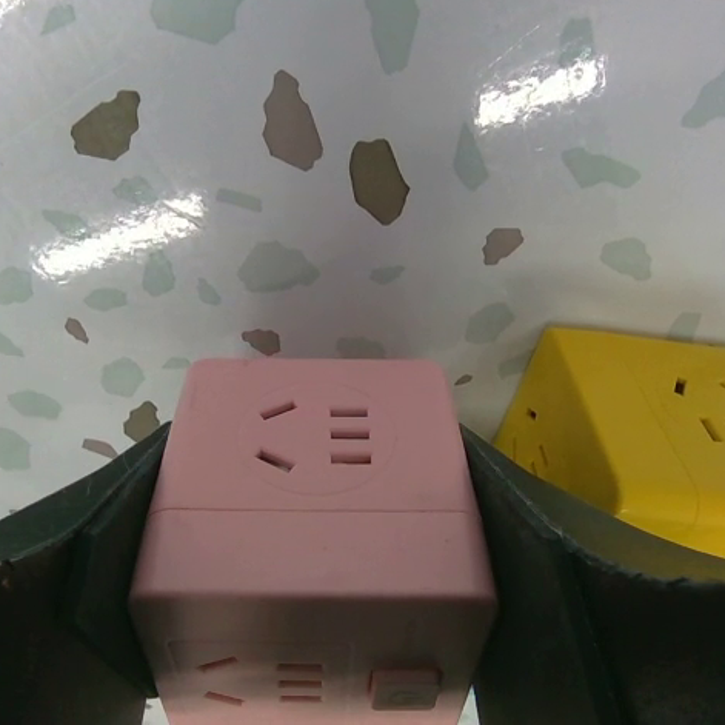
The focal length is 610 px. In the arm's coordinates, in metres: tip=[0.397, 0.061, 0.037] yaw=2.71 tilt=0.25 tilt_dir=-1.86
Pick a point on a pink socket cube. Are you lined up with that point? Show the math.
Pink socket cube: at (317, 494)
Going straight down, the gripper lands at: (315, 437)
Offset right in the image: about 0.002 m
Offset up in the image: about 0.021 m (measured parallel to the ground, though from here the point appears below the landing spot)
Image right, in the arm's axes = (cos(yaw), sin(yaw)) = (cos(2.71), sin(2.71)) = (-0.908, 0.418)
Image up, in the arm's axes = (-sin(yaw), cos(yaw)) = (-0.418, -0.908)
Move = offset right * image right + offset up * image up = 0.002 * (-0.908, 0.418) + 0.021 * (-0.418, -0.908) = (-0.011, -0.018) m
New position = tip + move = (0.397, 0.061) + (-0.011, -0.018) = (0.386, 0.043) m
Distance to move = sqrt((-0.011)^2 + (-0.018)^2) = 0.021 m
Lined up (within 0.02 m)? 0.021 >= 0.02, so no
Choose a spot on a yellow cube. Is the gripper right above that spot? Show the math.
Yellow cube: at (656, 433)
Going straight down, the gripper lands at: (315, 437)
Offset right in the image: about 0.074 m
Offset up in the image: about 0.014 m
Image right, in the arm's axes = (cos(yaw), sin(yaw)) = (cos(2.71), sin(2.71)) = (-0.908, 0.418)
Image up, in the arm's axes = (-sin(yaw), cos(yaw)) = (-0.418, -0.908)
Move = offset right * image right + offset up * image up = 0.074 * (-0.908, 0.418) + 0.014 * (-0.418, -0.908) = (-0.073, 0.018) m
New position = tip + move = (0.397, 0.061) + (-0.073, 0.018) = (0.324, 0.079) m
Distance to move = sqrt((-0.073)^2 + 0.018^2) = 0.075 m
Lined up (within 0.02 m)? 0.075 >= 0.02, so no
